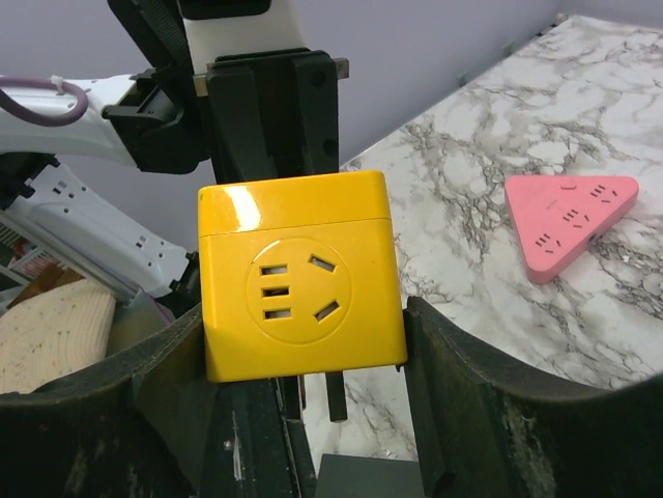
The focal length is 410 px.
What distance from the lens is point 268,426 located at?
507 mm

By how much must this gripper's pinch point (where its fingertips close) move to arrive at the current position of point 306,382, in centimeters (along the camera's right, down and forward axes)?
(-3.1, 14.7, 37.0)

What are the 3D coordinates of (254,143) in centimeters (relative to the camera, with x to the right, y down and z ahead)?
(-3.8, -5.1, 19.0)

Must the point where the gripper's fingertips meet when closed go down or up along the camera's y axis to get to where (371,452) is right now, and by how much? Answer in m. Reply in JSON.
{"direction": "down", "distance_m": 0.191}

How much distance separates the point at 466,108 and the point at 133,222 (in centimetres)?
57.1

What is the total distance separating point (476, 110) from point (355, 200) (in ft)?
2.177

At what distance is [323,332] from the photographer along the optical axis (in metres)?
0.113

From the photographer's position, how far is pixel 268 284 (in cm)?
11.6

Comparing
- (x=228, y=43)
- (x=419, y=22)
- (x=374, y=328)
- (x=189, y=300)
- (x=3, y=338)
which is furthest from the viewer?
(x=3, y=338)

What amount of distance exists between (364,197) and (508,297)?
0.391 metres

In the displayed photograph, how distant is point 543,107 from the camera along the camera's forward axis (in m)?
0.619

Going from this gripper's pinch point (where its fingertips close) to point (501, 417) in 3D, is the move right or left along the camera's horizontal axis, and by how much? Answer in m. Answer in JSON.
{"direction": "right", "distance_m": 0.031}

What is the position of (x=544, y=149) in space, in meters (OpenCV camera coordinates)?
(0.294, -0.143, 0.565)

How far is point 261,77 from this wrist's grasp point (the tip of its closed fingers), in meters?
0.113

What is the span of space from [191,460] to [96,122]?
30.1 cm

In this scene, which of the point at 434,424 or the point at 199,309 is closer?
the point at 434,424

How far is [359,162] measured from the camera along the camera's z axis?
77.1 centimetres

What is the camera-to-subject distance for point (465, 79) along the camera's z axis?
2.637ft

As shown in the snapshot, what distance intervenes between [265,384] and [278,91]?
0.443 m

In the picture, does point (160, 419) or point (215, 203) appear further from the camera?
point (215, 203)

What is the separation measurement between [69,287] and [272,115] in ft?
2.877

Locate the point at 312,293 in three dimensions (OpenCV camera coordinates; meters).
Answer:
(-0.006, 0.012, 0.116)

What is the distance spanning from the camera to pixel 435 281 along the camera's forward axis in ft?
1.699

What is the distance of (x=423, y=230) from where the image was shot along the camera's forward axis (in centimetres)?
58.4

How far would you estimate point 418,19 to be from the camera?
72.4cm

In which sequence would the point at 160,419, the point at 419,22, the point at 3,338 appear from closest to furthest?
the point at 160,419, the point at 419,22, the point at 3,338

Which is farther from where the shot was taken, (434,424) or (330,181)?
(330,181)
